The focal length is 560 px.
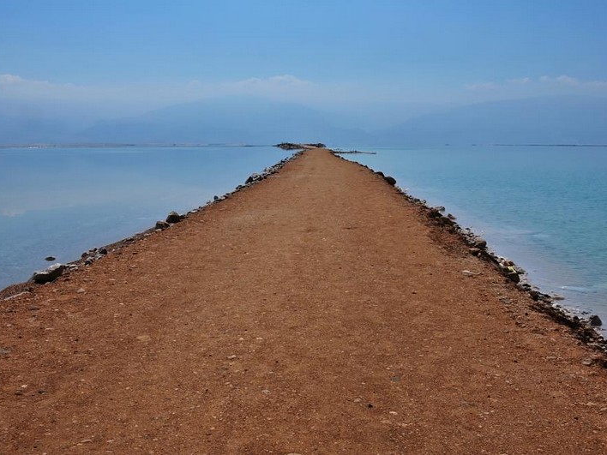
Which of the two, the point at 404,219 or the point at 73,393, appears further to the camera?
the point at 404,219

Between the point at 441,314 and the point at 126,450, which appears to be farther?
the point at 441,314

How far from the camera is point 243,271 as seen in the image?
367 inches

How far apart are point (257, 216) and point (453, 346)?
961 cm

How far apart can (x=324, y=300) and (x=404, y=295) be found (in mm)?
1242

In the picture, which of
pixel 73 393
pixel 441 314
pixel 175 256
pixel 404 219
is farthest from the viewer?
pixel 404 219

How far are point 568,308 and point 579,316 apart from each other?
658mm

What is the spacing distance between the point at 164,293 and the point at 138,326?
1.34 metres

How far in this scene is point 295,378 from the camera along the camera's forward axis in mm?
5519

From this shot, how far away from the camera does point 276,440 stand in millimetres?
4473

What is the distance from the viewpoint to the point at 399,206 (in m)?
17.9

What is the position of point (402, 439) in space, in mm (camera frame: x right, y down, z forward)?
(804, 1722, 4534)

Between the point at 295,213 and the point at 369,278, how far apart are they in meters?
6.85

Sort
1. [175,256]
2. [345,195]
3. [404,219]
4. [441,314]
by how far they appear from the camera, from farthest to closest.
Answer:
[345,195] → [404,219] → [175,256] → [441,314]

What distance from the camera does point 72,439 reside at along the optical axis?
14.5ft

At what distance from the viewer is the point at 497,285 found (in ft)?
29.8

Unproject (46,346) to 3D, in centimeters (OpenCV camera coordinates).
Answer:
(-289, 134, 621)

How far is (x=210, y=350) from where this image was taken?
6.14 metres

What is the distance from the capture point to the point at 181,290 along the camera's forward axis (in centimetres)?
827

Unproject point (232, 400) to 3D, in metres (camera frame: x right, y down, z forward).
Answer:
(-0.65, 1.58, 5.07)

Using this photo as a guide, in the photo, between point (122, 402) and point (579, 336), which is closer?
point (122, 402)

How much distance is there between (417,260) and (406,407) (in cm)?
554

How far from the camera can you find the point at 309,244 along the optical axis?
1142cm
